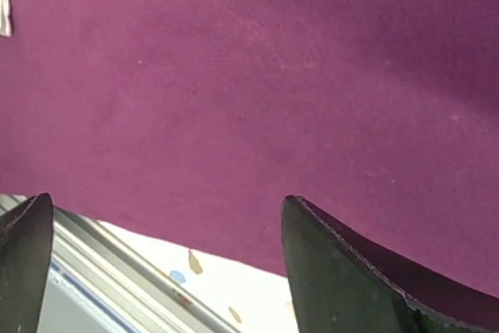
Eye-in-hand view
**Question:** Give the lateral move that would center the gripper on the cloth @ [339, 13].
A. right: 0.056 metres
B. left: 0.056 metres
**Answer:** A

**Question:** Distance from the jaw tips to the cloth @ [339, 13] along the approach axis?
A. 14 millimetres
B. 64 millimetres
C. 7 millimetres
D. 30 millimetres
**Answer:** B

